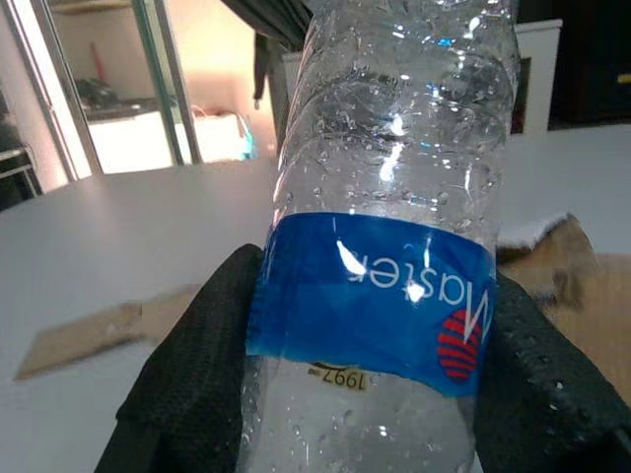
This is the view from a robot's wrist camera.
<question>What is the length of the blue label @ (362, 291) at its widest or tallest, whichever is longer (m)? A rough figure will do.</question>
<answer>Approx. 0.04 m</answer>
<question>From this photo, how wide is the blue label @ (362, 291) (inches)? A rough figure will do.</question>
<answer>Approx. 1 in</answer>
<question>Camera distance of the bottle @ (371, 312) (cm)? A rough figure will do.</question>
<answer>Approx. 6 cm</answer>
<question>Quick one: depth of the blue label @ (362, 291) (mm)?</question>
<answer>Approx. 64 mm</answer>
